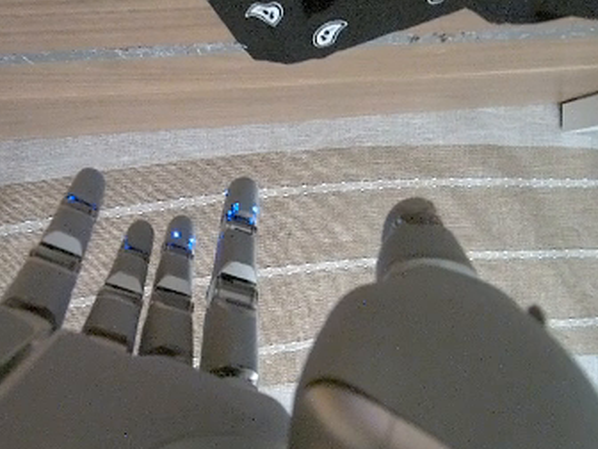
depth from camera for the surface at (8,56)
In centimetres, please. 25.1 centimetres
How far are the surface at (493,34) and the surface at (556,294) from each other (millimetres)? 524 millimetres
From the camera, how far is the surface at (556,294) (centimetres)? 75.3 centimetres
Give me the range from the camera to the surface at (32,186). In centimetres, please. 47.9 centimetres
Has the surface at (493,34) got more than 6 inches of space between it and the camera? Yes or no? yes
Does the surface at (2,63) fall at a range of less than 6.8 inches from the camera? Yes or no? no
